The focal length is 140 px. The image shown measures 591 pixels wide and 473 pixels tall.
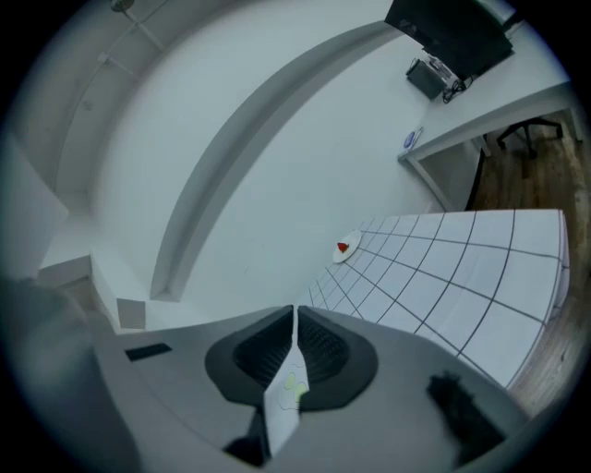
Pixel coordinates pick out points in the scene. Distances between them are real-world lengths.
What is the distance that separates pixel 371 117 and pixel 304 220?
0.668m

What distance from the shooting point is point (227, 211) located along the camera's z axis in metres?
0.663

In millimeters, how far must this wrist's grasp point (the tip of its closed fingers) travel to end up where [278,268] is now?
601

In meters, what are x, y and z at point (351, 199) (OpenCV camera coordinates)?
(0.264, -0.172, 0.626)

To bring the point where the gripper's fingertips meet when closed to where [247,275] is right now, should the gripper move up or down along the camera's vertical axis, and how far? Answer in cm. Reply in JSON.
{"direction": "down", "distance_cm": 16.3}

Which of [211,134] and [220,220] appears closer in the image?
[211,134]

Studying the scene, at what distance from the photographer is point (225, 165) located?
24.84 inches

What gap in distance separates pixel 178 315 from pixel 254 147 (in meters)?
1.276

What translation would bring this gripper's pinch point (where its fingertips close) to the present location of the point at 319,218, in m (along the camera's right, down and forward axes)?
(0.121, -0.131, 0.539)

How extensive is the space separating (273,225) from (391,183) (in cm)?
63.0

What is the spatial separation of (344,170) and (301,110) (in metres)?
0.390

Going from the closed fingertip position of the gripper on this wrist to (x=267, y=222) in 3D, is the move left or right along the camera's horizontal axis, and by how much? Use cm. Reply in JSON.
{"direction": "left", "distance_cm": 13.0}

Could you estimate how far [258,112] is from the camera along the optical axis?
547mm

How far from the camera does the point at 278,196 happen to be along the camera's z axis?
64.2cm

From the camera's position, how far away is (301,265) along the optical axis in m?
0.683

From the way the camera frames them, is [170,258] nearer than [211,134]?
No

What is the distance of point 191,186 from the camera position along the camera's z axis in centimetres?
54.6

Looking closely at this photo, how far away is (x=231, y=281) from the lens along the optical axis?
71.7 cm

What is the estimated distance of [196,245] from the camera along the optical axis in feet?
2.296

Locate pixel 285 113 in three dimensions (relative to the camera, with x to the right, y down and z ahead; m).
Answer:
(-0.051, -0.625, 0.580)

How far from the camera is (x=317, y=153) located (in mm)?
604

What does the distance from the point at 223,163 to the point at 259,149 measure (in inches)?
7.58

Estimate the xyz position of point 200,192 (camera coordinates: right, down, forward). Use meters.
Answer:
(-0.482, -0.216, 0.614)

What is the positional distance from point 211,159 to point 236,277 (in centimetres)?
61.1
